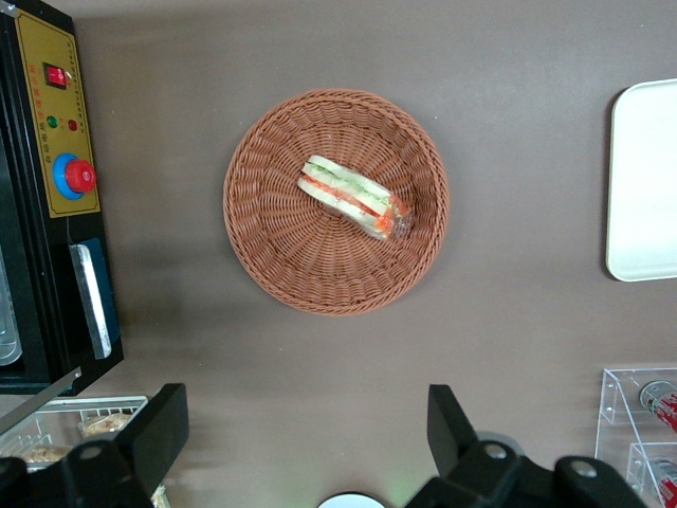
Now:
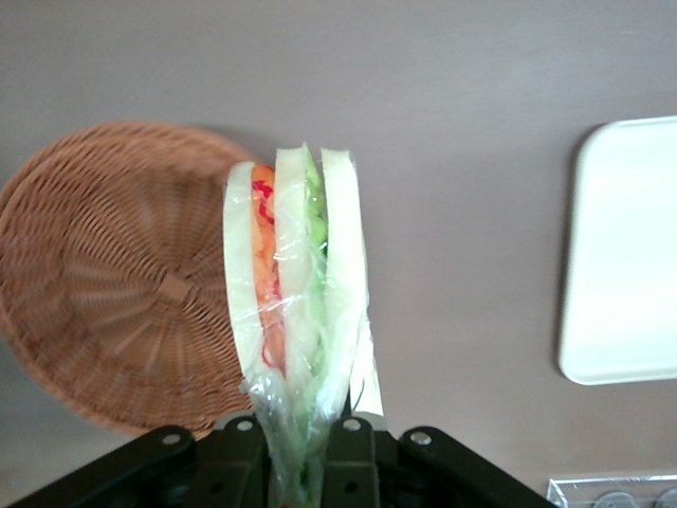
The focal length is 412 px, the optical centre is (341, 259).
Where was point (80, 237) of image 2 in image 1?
[276, 171]
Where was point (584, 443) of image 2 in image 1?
[630, 337]
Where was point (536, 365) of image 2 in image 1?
[589, 270]
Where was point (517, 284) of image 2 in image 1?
[572, 205]
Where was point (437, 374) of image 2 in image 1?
[513, 276]
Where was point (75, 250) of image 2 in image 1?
[271, 180]
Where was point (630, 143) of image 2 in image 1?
[650, 99]
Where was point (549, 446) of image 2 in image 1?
[602, 339]
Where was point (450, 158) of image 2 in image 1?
[522, 114]
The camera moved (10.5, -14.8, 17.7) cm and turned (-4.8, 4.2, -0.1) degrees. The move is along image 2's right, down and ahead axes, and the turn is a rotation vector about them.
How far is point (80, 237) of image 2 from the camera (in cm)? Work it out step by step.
Match in image 1: (276, 171)
Lens distortion: small
Corrected for the turn = (276, 171) rotated by (4.8, -4.2, 0.1) degrees = (243, 132)
Disparity in x = 243 - 80 = 163 px
Pixels from centre = 243 - 341 = -98 px
Depth = (focal length * move right - pixels from centre * move ahead) / disparity = (412 * 10.5 - (-98) * 17.7) / 163 = (4326 - (-1734.6)) / 163 = 6060.6 / 163 = 37.2 cm
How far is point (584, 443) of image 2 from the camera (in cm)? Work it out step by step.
Match in image 1: (630, 337)
Lens distortion: small
Corrected for the turn = (630, 337) rotated by (4.8, -4.2, 0.1) degrees = (584, 299)
Disparity in y = 299 - 443 = -144 px
Pixels from centre = 299 - 259 = 40 px
Depth = (focal length * move down - pixels from centre * move ahead) / disparity = (412 * (-14.8) - 40 * 17.7) / (-144) = (-6097.6 - 708) / (-144) = -6805.6 / (-144) = 47.3 cm
